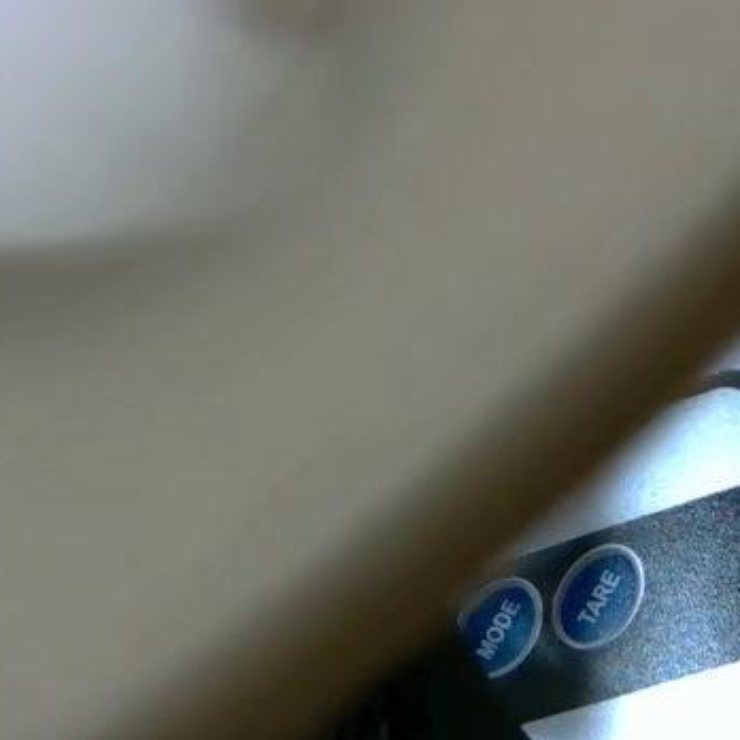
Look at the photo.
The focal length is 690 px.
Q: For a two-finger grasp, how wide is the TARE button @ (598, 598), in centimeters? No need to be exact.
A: Roughly 1 centimeter.
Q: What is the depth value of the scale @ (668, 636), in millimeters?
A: Roughly 93 millimeters.
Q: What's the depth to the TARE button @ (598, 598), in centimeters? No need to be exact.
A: Roughly 9 centimeters.
